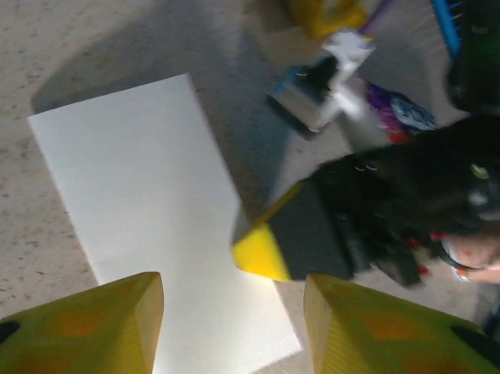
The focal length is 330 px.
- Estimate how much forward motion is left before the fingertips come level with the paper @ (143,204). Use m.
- 0.106 m
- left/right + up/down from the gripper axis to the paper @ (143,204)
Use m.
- 0.056 m to the left, 0.040 m down
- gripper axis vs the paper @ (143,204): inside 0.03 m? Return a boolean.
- false
